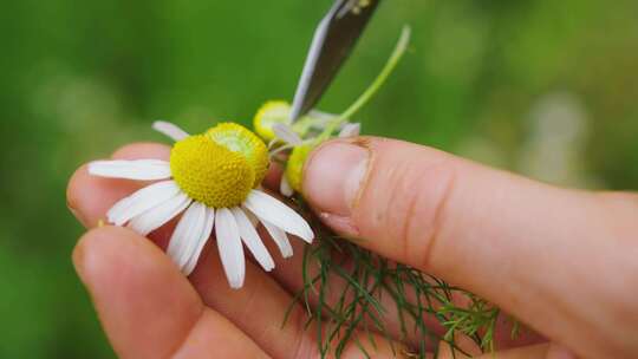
[INFO] the white petal seen at [131, 169] observed depth (meters): 0.15
[INFO] the chamomile flower seen at [207, 197] depth (meters): 0.15
[INFO] range the white petal seen at [131, 169] to the green stem seen at [373, 85] (meters): 0.04
[INFO] nearer of pixel [58, 124] and the green stem seen at [373, 85]: green stem seen at [373, 85]
[INFO] the small yellow flower disc seen at [210, 173] depth (meters): 0.15
[INFO] pixel [269, 217] depth from viewpoint (meters): 0.15
[INFO] pixel [147, 167] distance from viewpoint (meters): 0.15
